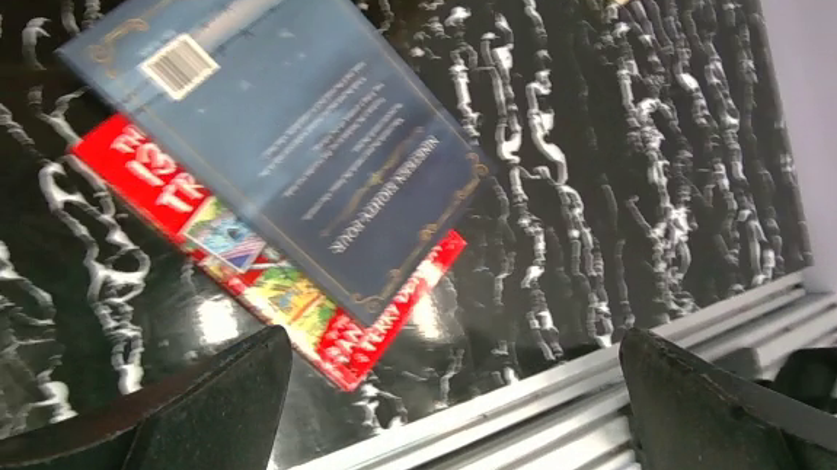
Q1. In pixel coordinates where y counts downward from the top row, which of the dark blue book at (240, 61) or the red book at (127, 160) has the larger y value?
A1. the red book

Q2. Cropping in from just one edge, from which edge, bottom or top, would the red book at (127, 160) survive longer than the dark blue book at (240, 61)?
A2. top

Q3. Which side border of the image, left or right, has less space between it and the dark blue book at (240, 61)?
A3. left

